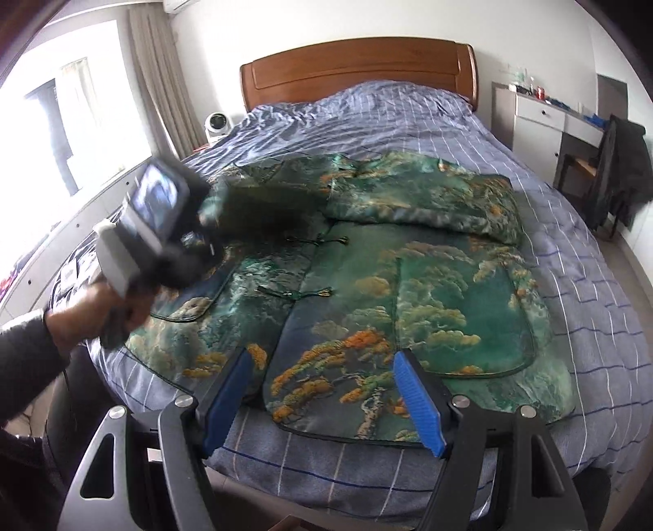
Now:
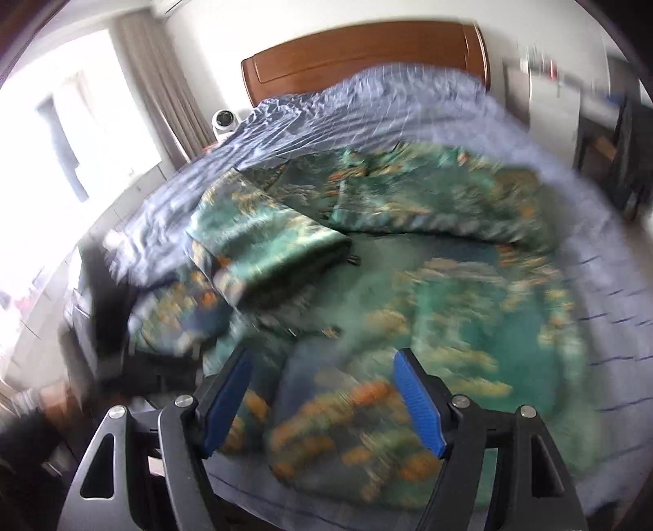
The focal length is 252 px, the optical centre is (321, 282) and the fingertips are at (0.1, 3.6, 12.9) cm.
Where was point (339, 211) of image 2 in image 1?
[331, 204]
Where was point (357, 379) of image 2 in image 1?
[350, 329]
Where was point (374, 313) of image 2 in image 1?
[363, 279]
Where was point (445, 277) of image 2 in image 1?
[423, 255]
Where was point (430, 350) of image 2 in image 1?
[411, 307]
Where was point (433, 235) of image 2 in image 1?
[413, 225]
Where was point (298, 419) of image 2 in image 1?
[296, 363]
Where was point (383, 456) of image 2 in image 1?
[376, 394]
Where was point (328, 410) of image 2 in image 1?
[324, 353]
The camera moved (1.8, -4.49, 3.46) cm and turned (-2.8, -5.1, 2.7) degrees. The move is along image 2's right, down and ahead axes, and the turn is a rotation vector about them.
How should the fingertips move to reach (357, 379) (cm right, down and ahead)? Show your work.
Match in image 1: (350, 329)
Lens distortion: too large to triangulate
Depth by eye ≈ 17.9 cm
Right of the camera ≈ 2.7 cm
Down from the camera ≈ 7.3 cm
From the fingertips = (right, down, depth) − fingertips = (2.7, 7.3, 17.9) − (0.1, 3.6, 12.9) = (2.6, 3.7, 5.0) cm
If I closed now, would that point be between the fingertips? no
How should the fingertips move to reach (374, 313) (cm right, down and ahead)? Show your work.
Match in image 1: (363, 279)
Lens distortion: small
With the camera's turn undone = (363, 279) rotated by (2.8, 5.1, -2.7) degrees = (386, 264)
Parallax in y = 264 − 313 = -49 px
Pixels from centre = 264 − 282 = -18 px
Depth = (focal length × move down − pixels from centre × move ahead) / parallax = (252 × (-4.49) − (-18) × 3.46) / (-49) = (-1131.48 − (-62.28)) / (-49) = -1069.2 / (-49) = 21.8 cm
Right of the camera = (x − centre x) × depth / focal length = (374 − 321) × 21.8 / 252 = 4.6 cm
Down from the camera = (y − centre y) × depth / focal length = (313 − 282) × 21.8 / 252 = 2.7 cm
From the fingertips = (right, down, depth) − fingertips = (4.6, 2.7, 21.8) − (0.1, 3.6, 12.9) = (4.5, -0.9, 8.9) cm
If I closed now, would that point be between the fingertips? no
